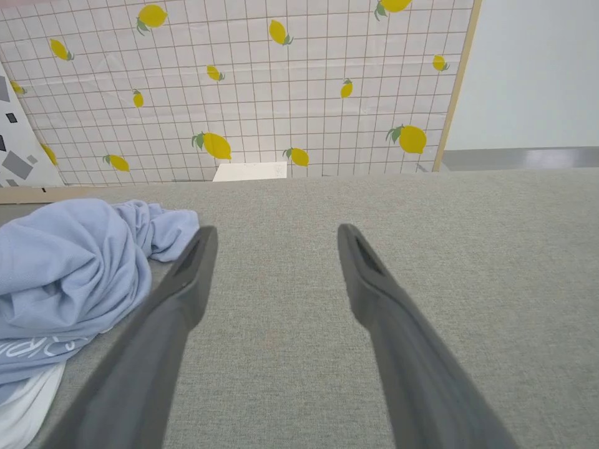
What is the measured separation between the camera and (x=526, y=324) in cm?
24.9

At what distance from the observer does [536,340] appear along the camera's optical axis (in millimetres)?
239

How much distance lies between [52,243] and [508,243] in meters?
0.41

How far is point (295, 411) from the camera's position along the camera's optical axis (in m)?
0.20

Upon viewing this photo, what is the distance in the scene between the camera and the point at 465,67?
810 millimetres

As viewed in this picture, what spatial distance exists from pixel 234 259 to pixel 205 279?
220 millimetres

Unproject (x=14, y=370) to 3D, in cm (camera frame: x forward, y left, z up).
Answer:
(18.7, 19.7, -10.3)

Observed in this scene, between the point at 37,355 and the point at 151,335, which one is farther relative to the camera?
the point at 37,355

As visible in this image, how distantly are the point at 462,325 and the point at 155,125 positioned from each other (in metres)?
0.91

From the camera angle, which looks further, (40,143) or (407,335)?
(40,143)

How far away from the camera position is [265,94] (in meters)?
0.83

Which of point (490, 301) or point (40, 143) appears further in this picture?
point (40, 143)

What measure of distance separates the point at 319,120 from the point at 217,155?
0.33 m

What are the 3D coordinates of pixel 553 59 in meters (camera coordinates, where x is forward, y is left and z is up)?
(0.972, -0.787, 0.512)

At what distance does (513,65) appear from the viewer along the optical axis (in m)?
0.98

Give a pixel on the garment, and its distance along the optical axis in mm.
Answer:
[54,267], 190 mm

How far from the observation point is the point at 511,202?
15.18 inches

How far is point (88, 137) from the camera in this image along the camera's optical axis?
0.87m
